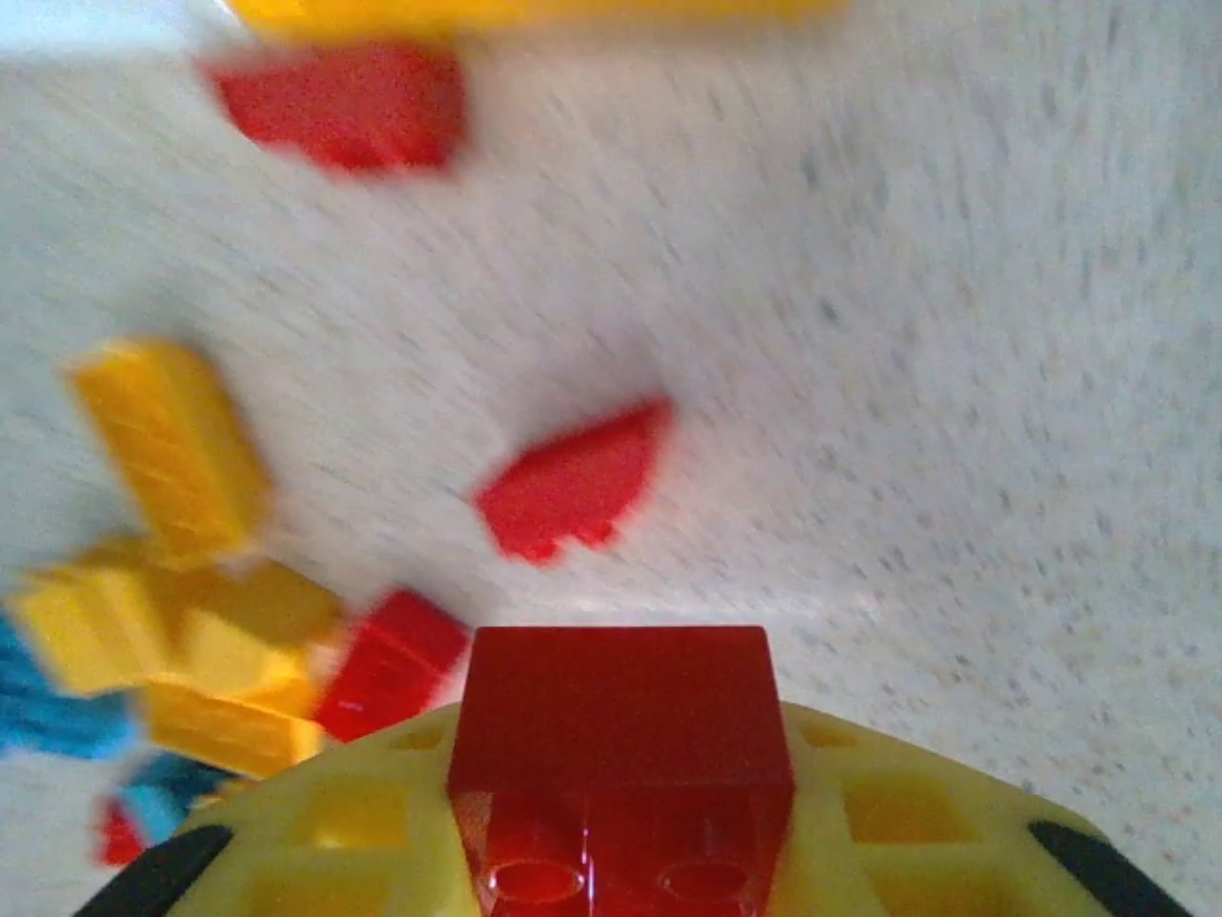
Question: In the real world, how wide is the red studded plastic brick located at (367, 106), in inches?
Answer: 0.9

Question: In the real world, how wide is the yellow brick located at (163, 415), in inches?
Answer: 1.4

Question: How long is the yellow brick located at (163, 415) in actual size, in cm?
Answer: 6.5

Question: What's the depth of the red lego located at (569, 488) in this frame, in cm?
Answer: 17.2

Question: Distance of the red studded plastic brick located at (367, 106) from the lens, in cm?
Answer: 15.3

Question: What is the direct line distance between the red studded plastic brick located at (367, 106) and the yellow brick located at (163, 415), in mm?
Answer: 110

